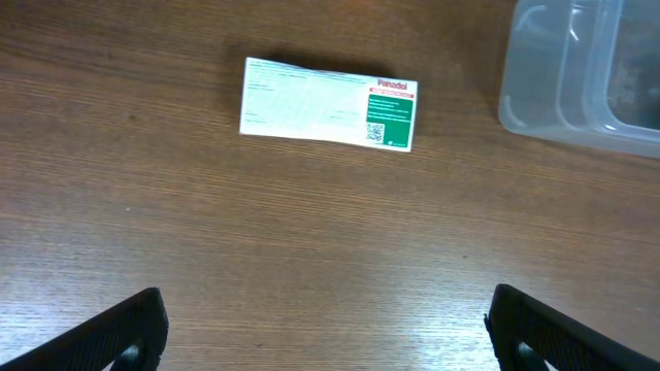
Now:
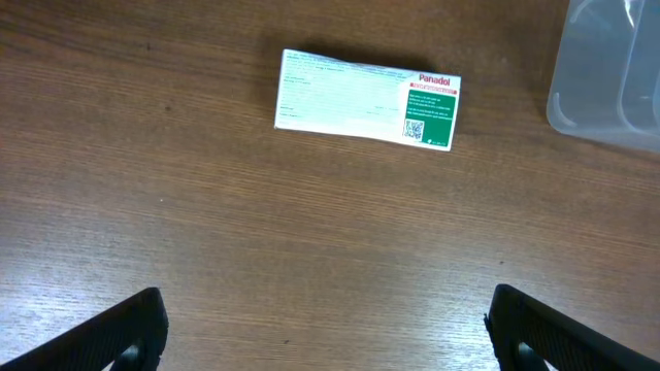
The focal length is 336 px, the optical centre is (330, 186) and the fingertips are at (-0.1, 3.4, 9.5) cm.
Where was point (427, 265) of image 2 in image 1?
[395, 262]
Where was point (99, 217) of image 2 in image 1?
[62, 229]
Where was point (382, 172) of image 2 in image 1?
[347, 174]
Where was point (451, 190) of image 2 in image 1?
[414, 189]
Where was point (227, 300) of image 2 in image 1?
[199, 307]
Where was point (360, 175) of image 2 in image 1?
[327, 177]
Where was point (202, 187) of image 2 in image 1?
[170, 194]
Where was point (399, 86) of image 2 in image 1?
[359, 91]
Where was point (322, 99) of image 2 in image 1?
[286, 105]
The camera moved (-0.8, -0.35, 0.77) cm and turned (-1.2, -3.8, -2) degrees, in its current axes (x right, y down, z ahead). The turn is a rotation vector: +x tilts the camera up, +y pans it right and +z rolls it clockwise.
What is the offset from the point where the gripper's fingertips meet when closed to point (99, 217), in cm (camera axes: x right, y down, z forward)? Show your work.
Match in image 1: (62, 229)
Lens distortion: small
Without the rotation = (62, 229) rotated by (1.2, 3.8, 2) degrees = (96, 211)
Parallax in y = 211 - 217 = -6 px, too small to triangulate
Depth ~ 24.2 cm
Right of the camera ~ -16.9 cm
Down from the camera ~ 2.3 cm
From the fingertips = (right, down, depth) - fingertips = (-16.9, 2.3, 24.2) - (-0.1, 3.4, 9.5) = (-16.8, -1.1, 14.7) cm
Would closing now pinch that exact spot? no
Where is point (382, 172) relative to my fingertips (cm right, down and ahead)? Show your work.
Match in image 1: (347, 174)
Lens distortion: small
Without the rotation = (347, 174) rotated by (1.2, 3.8, 2) degrees = (370, 168)
Parallax in x = 370 - 382 = -12 px
Pixels from centre = 370 - 330 = 40 px
Depth = (focal length * move right - pixels from centre * move ahead) / parallax = (336 * (-0.8) - 40 * 0.77) / (-12) = (-268.8 - 30.8) / (-12) = -299.6 / (-12) = 25.0 cm
Right of the camera = (x - centre x) * depth / focal length = (382 - 330) * 25.0 / 336 = 3.9 cm
Down from the camera = (y - centre y) * depth / focal length = (172 - 186) * 25.0 / 336 = -1.0 cm
From the fingertips = (right, down, depth) - fingertips = (3.9, -1.0, 25.0) - (-0.1, 3.4, 9.5) = (4.0, -4.4, 15.5) cm
Would closing now pinch that exact spot? no
